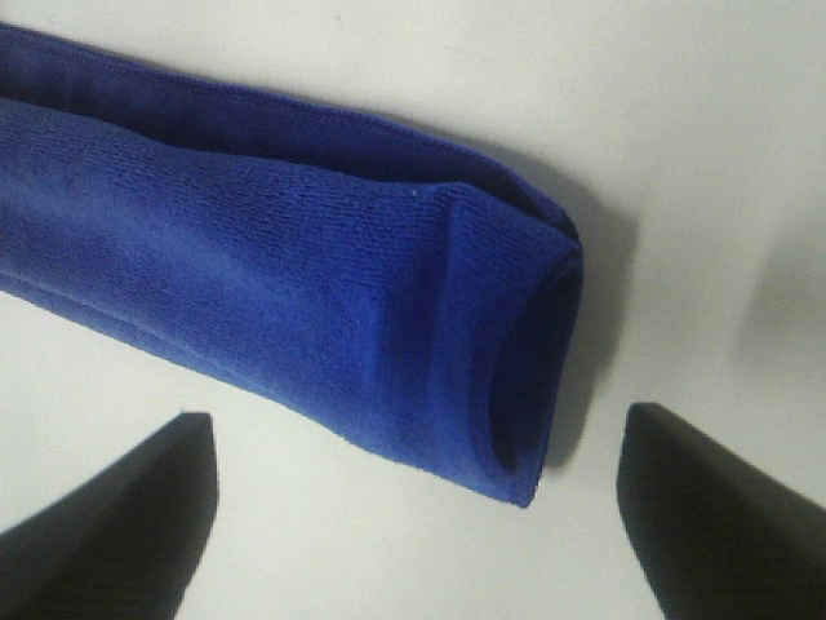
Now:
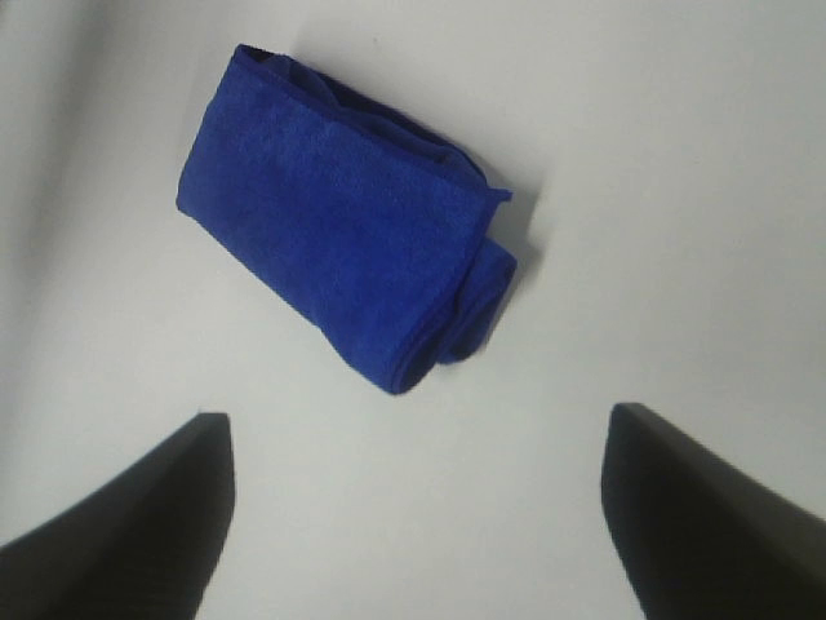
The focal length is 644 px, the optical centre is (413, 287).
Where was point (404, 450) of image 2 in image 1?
[254, 531]
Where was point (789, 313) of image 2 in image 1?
[816, 386]
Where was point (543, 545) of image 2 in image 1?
out of view
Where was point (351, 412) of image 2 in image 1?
hidden
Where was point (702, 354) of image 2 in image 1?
hidden
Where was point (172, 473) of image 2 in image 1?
on the gripper
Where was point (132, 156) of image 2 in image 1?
out of view
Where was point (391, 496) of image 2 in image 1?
[246, 587]
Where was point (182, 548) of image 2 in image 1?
on the gripper
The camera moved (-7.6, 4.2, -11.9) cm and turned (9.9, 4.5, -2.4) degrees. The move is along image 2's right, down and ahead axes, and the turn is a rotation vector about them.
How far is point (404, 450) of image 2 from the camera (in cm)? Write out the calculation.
Match in image 1: (254, 531)
Lens distortion: small
Corrected for the turn = (254, 531) rotated by (-9.9, -4.5, 2.4) degrees = (169, 668)
Shift in x = 169 - 404 = -235 px
Pixels from centre = 169 - 413 = -244 px
Depth = (focal length * move right - pixels from centre * move ahead) / shift = (644 * (-7.6) - (-244) * (-11.9)) / (-235) = (-4894.4 - 2903.6) / (-235) = -7798 / (-235) = 33.2 cm
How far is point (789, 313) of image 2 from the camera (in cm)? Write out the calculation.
Match in image 1: (816, 386)
Lens distortion: small
Corrected for the turn = (816, 386) rotated by (-9.9, -4.5, 2.4) degrees = (758, 513)
Shift in y = 513 - 313 = 200 px
Pixels from centre = 513 - 287 = 226 px
Depth = (focal length * move down - pixels from centre * move ahead) / shift = (644 * 4.2 - 226 * (-11.9)) / 200 = (2704.8 - (-2689.4)) / 200 = 5394.2 / 200 = 27.0 cm
